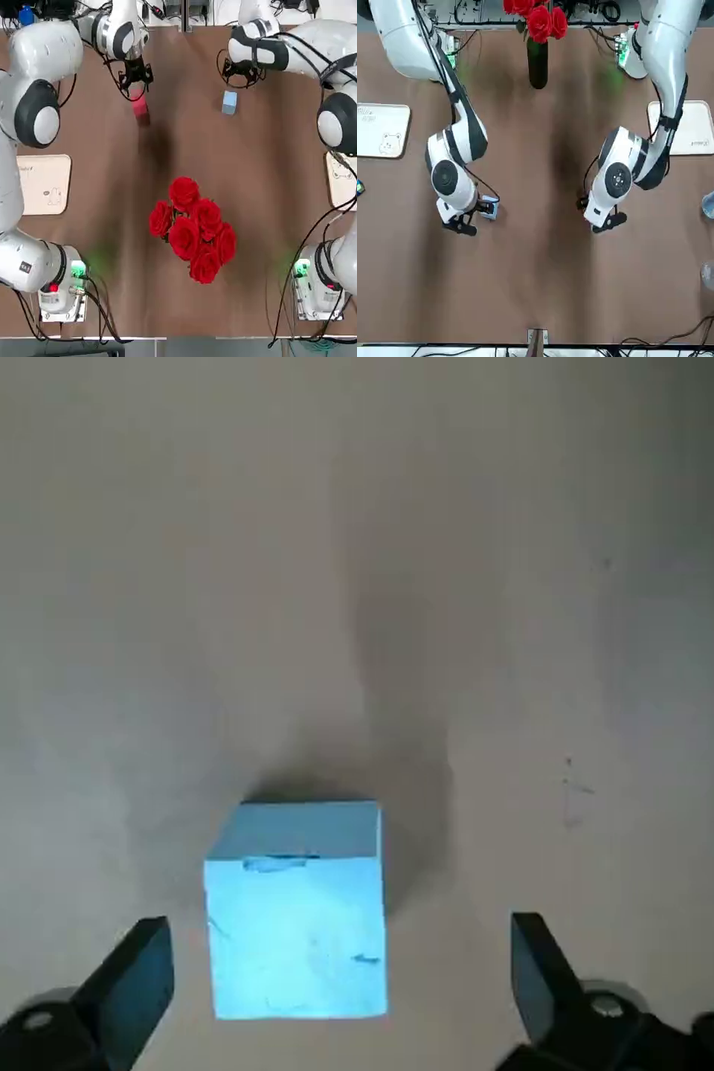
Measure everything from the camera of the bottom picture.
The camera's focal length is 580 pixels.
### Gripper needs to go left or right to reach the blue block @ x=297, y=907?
That's left.

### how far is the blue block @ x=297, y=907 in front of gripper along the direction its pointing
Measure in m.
The blue block @ x=297, y=907: 0.02 metres.

